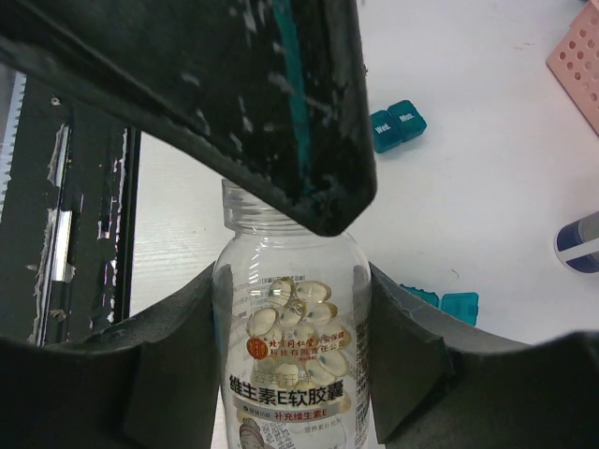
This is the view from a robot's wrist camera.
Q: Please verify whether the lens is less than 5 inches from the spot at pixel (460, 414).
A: Yes.
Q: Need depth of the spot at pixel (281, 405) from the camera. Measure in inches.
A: 3.8 inches.
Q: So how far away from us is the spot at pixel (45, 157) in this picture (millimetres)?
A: 372 millimetres.
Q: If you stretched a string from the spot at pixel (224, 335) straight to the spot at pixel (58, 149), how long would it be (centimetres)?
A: 37.3 centimetres.
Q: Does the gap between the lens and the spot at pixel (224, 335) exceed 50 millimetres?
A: Yes.
